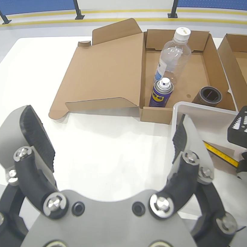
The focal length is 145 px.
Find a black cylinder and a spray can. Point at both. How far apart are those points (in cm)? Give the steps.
Black cylinder: at (209, 95), depth ~ 34.5 cm
Spray can: at (161, 92), depth ~ 31.9 cm
Offset across the image ~ 12.9 cm
Depth offset = 34.5 - 31.9 = 2.6 cm
Distance = sqrt(offset across the image**2 + depth offset**2) = sqrt(12.9**2 + 2.6**2) = 13.2 cm
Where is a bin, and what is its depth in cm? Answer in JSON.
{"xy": [188, 106], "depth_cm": 29.8}
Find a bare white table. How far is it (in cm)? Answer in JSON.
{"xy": [105, 134], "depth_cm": 38.4}
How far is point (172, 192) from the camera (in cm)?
6.6
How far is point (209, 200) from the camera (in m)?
0.072
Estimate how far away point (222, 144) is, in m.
0.336
